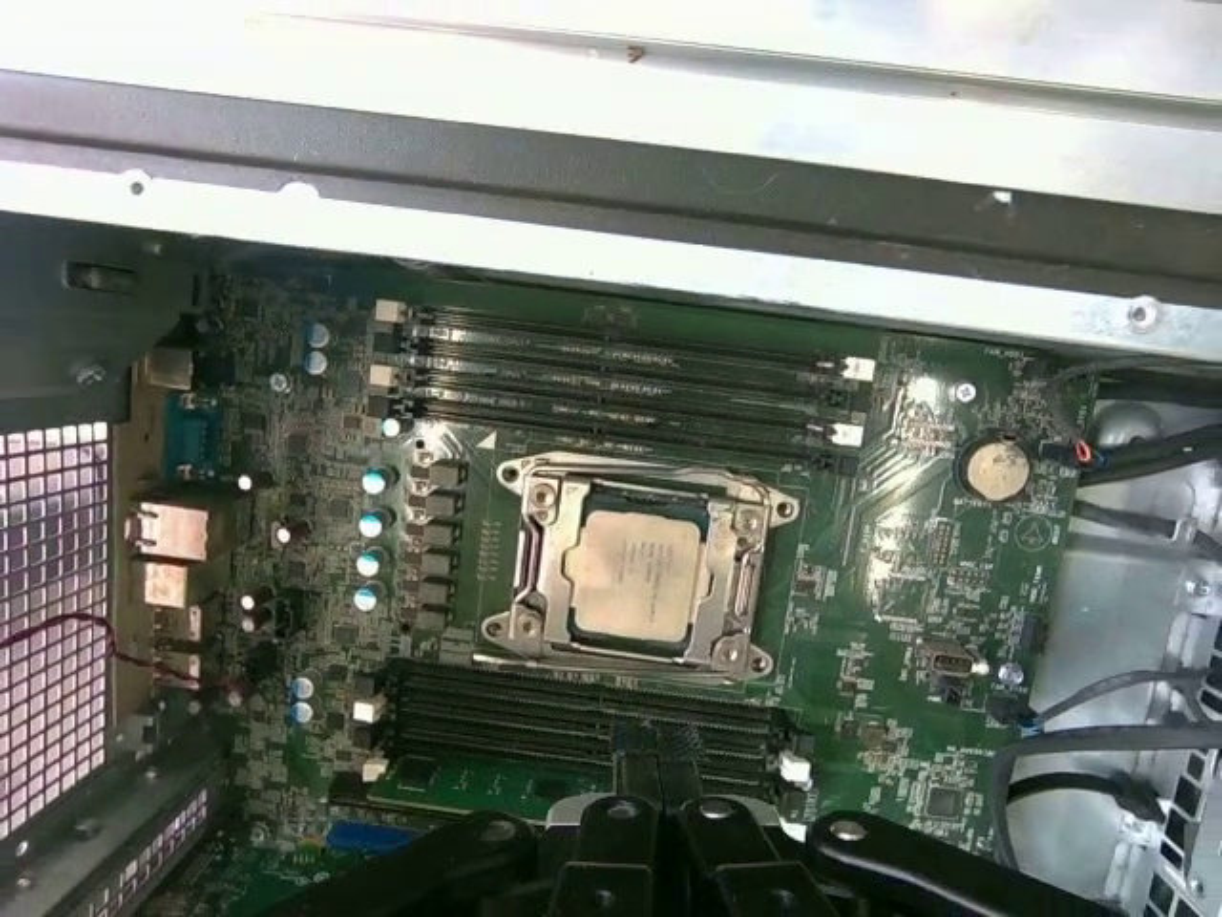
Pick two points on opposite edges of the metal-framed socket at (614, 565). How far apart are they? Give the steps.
Real size ≈ 8.4 cm
Edges: (517, 555), (760, 581)
Size in the image = √((760 - 517)² + (581 - 555)²) = 244 px
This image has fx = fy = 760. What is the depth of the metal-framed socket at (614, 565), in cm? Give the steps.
Distance from the camera = focal length × real size / size in the image = 760 × 8.4 / 244 = 26.2 cm
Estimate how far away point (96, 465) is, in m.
0.225
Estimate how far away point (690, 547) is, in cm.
25.6
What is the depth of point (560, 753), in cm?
27.5
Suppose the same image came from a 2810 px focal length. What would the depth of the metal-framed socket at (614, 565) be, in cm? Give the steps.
Distance from the camera = focal length × real size / size in the image = 2810 × 8.4 / 244 = 96.7 cm
